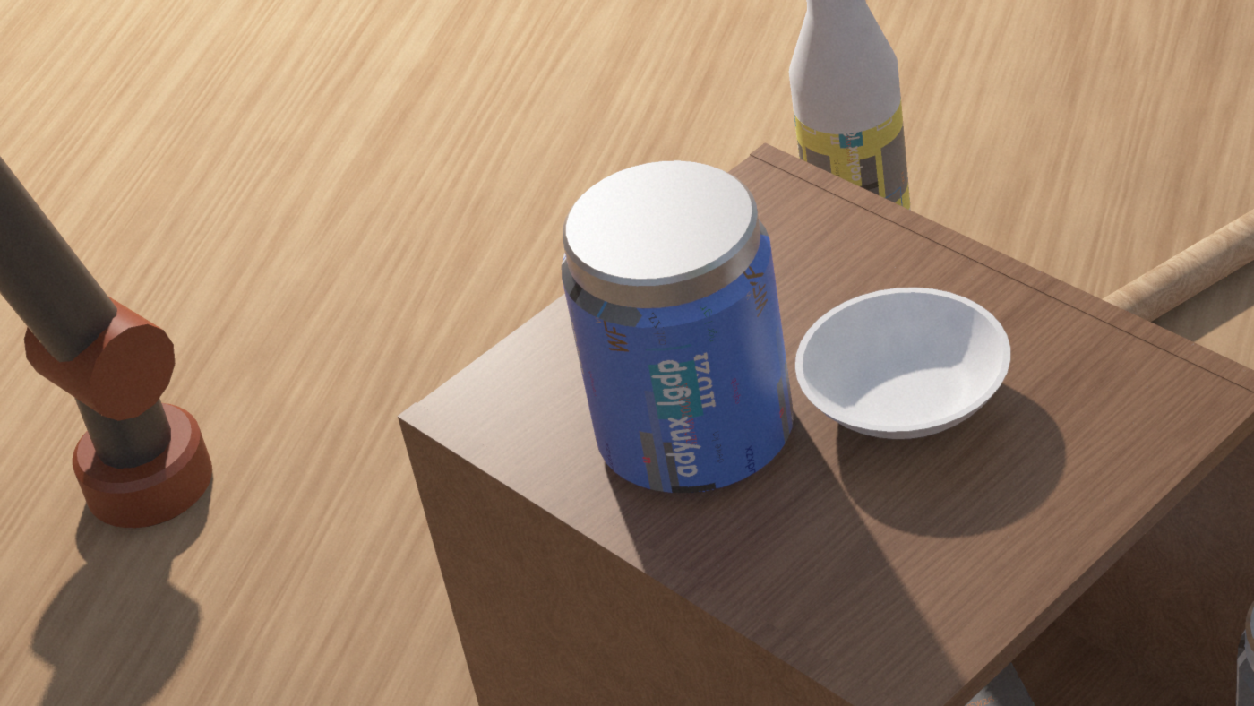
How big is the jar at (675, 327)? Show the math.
Actual size: about 13.3 cm
Edge pixels: (652, 163), (698, 491)
Size in pixels = sqrt((698 - 652)^2 + (491 - 163)^2) = 331 px
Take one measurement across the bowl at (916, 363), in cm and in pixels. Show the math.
Actual size: about 8.7 cm
Edge pixels: (795, 363), (1009, 363)
Size in pixels = 1009 - 795 = 214 px
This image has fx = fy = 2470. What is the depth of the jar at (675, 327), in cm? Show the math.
Depth = focal length * actual size / size in pixels = 2470 * 13.3 / 331 = 99.2 cm
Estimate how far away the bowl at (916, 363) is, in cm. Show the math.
Depth = focal length * actual size / size in pixels = 2470 * 8.7 / 214 = 100.4 cm
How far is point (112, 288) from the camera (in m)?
1.532
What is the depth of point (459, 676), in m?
1.248
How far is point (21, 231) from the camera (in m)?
1.226
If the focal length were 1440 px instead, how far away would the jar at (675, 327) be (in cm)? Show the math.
Depth = focal length * actual size / size in pixels = 1440 * 13.3 / 331 = 57.9 cm
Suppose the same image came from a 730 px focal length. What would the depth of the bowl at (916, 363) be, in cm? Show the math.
Depth = focal length * actual size / size in pixels = 730 * 8.7 / 214 = 29.7 cm
